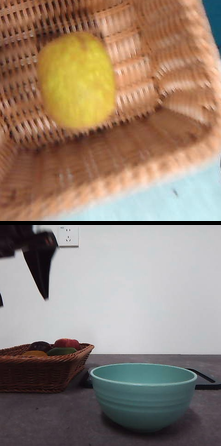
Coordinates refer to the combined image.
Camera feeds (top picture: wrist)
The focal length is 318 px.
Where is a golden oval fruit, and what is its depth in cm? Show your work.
Pixel: (77, 80)
Opposite edges: (65, 34), (89, 129)
Span in pixels = sqrt((89 - 65)^2 + (129 - 34)^2) = 98 px
True span ≈ 7.0 cm
Distance from the camera = focal length * true span / span in pixels = 318 * 7.0 / 98 = 22.7 cm
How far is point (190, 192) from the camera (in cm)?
28.4
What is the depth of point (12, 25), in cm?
26.8
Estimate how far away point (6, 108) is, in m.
0.264
